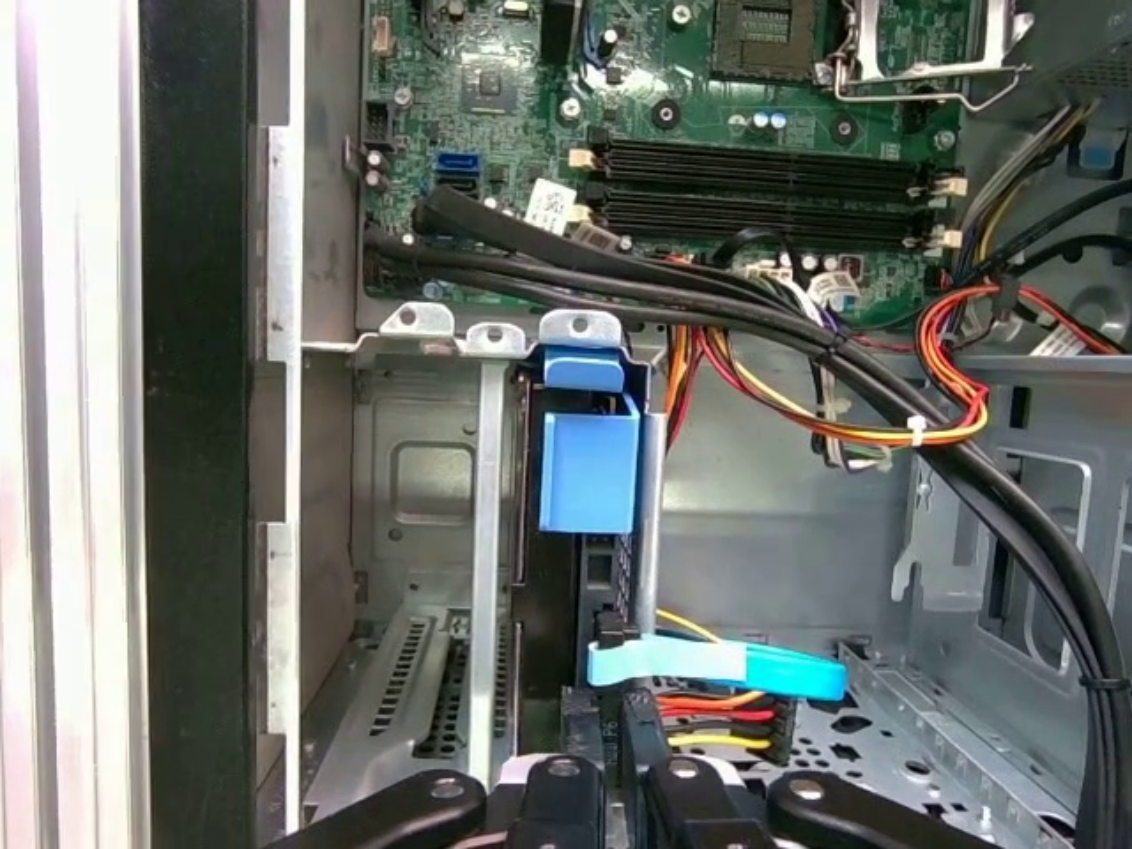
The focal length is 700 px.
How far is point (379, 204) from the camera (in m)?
0.28
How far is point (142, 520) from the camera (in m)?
0.13
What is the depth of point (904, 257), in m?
0.30
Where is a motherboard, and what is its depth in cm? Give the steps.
Position in the image: (678, 114)
Edge pixels: (364, 68), (931, 176)
Apparent size = √((931 - 364)² + (176 - 68)²) = 577 px
True size ≈ 23.0 cm
Depth = focal length · true size / apparent size = 700 · 23.0 / 577 = 27.9 cm
